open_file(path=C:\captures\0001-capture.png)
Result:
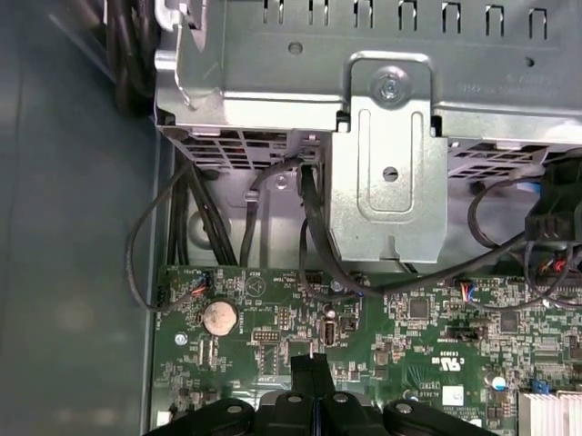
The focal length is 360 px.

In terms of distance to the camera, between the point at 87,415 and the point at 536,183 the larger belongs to the point at 536,183.
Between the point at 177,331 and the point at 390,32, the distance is 19.6 cm.
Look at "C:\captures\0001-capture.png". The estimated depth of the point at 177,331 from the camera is 22.0 cm.
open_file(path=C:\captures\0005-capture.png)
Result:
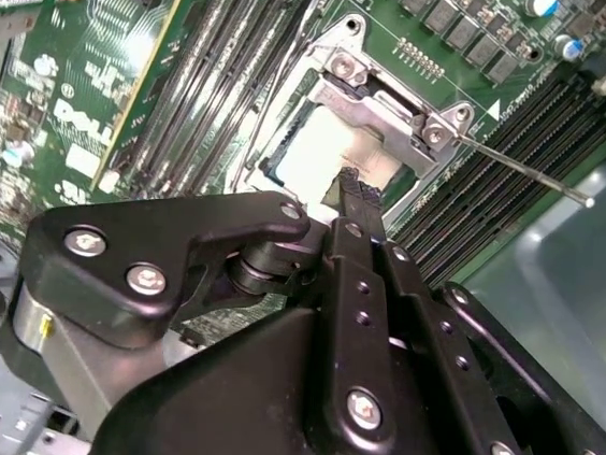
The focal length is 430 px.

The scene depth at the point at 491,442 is 6.5 cm.
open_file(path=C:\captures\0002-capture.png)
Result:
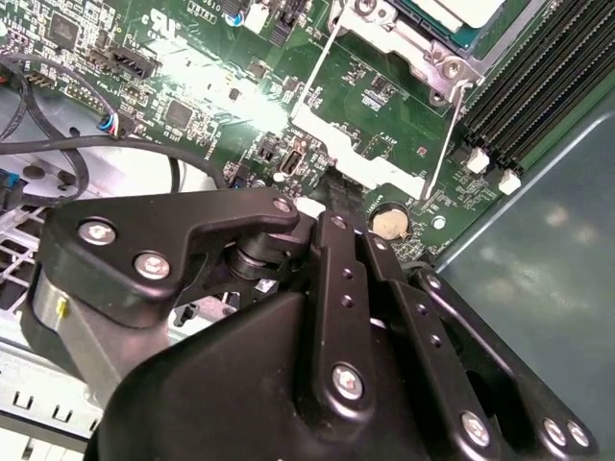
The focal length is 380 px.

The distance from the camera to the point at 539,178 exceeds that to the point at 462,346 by 8.1 cm.
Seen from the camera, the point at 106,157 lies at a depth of 21.5 cm.
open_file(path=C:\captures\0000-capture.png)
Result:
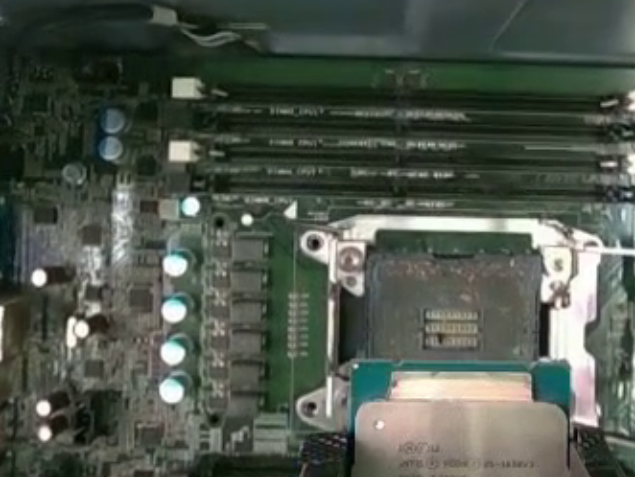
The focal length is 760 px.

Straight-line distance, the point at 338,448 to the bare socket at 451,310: 11.3 cm.
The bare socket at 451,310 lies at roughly 25.7 cm from the camera.
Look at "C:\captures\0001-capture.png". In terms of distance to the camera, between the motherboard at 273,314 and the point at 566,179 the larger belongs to the motherboard at 273,314.
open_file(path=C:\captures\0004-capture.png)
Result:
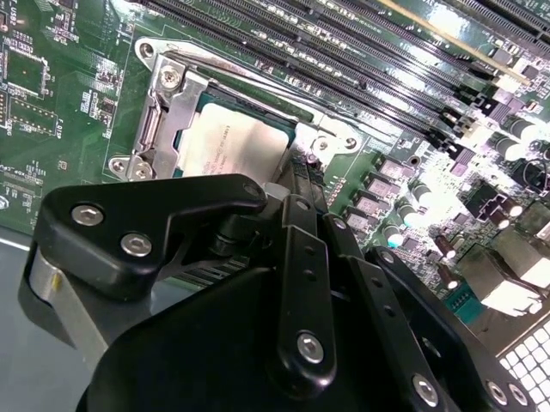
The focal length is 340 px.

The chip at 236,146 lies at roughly 14.8 cm from the camera.
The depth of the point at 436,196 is 16.8 cm.
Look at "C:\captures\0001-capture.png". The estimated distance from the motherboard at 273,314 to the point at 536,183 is 18.0 cm.
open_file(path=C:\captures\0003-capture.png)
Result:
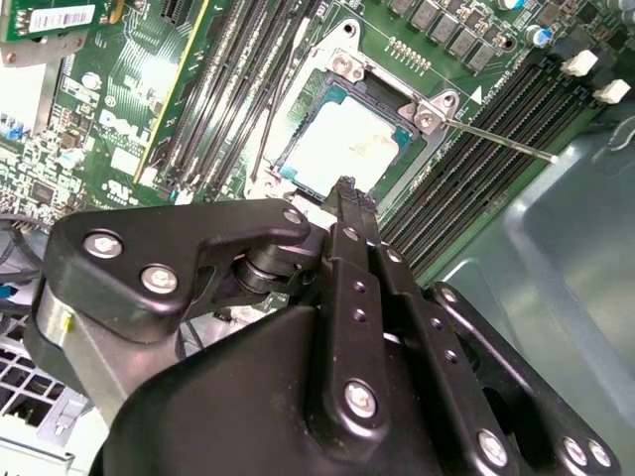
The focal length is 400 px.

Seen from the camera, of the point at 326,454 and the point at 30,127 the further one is the point at 30,127.
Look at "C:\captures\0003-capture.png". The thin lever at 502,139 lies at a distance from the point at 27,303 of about 30.0 cm.
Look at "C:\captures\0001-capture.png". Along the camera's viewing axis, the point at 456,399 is 22.2 cm out.
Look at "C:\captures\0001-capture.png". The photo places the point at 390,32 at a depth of 15.0 cm.
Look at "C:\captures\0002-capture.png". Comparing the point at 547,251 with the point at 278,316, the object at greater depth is the point at 547,251.
